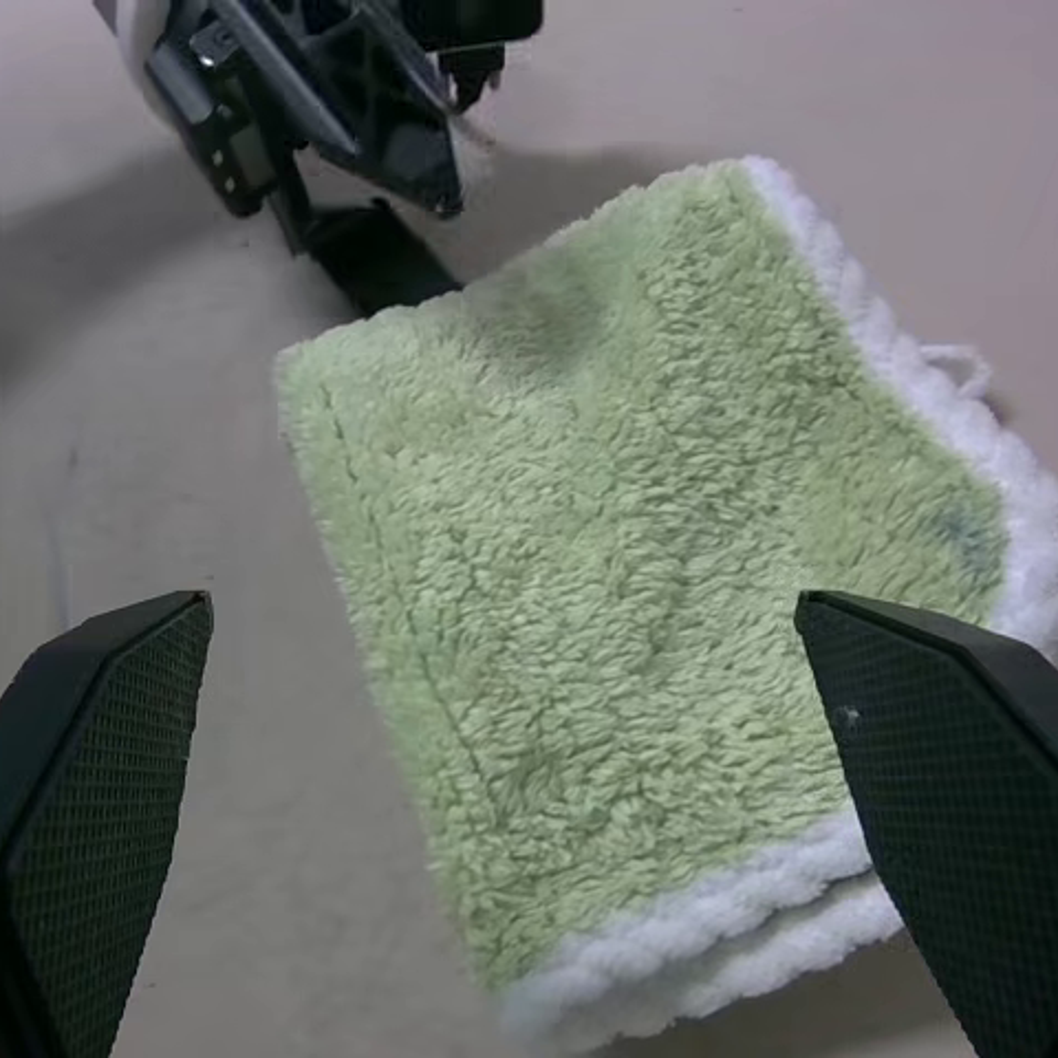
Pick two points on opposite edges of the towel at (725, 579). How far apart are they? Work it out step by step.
Physical span ≈ 12.0 cm
Opposite edges: (392, 736), (1019, 442)
Span in pixels = √((1019 - 392)² + (736 - 442)²) = 693 px
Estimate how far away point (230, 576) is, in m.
0.203
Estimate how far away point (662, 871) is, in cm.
13.1
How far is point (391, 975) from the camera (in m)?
0.151
